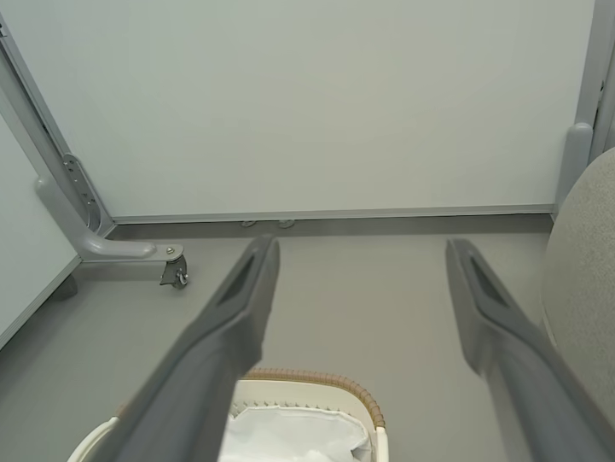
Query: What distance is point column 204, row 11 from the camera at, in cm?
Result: 66.0
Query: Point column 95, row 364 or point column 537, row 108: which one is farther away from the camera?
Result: point column 95, row 364
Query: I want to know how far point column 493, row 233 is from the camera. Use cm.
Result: 80.5
